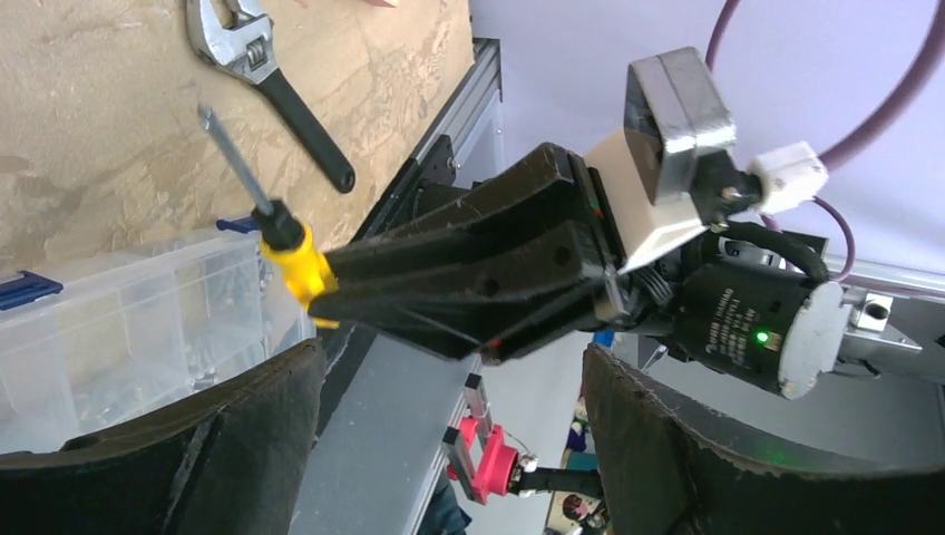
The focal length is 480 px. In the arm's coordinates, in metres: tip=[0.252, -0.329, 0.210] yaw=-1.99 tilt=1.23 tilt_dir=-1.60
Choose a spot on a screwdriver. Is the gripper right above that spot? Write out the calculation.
Screwdriver: pixel (286, 245)
Spot straight below the gripper: (43, 251)
Offset right in the image ≈ 0.013 m
Offset up in the image ≈ 0.018 m
Image right, in the arm's axes = (cos(yaw), sin(yaw)) = (cos(-1.99), sin(-1.99)) = (-0.407, -0.913)
Image up, in the arm's axes = (-sin(yaw), cos(yaw)) = (0.913, -0.407)
Move = offset right × image right + offset up × image up = 0.013 × (-0.407, -0.913) + 0.018 × (0.913, -0.407) = (0.011, -0.019) m
New position = tip + move = (0.252, -0.329) + (0.011, -0.019) = (0.263, -0.348) m
Distance to move = √(0.011² + (-0.019)²) = 0.022 m
Lined up (within 0.02 m)? 0.022 ≥ 0.02, so no
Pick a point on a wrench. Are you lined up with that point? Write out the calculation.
Wrench: pixel (234, 47)
Spot straight below the gripper: (43, 251)
Offset right in the image ≈ 0.115 m
Offset up in the image ≈ 0.079 m
Image right, in the arm's axes = (cos(yaw), sin(yaw)) = (cos(-1.99), sin(-1.99)) = (-0.407, -0.913)
Image up, in the arm's axes = (-sin(yaw), cos(yaw)) = (0.913, -0.407)
Move = offset right × image right + offset up × image up = 0.115 × (-0.407, -0.913) + 0.079 × (0.913, -0.407) = (0.025, -0.137) m
New position = tip + move = (0.252, -0.329) + (0.025, -0.137) = (0.277, -0.466) m
Distance to move = √(0.025² + (-0.137)²) = 0.139 m
Lined up (within 0.02 m)? 0.139 ≥ 0.02, so no
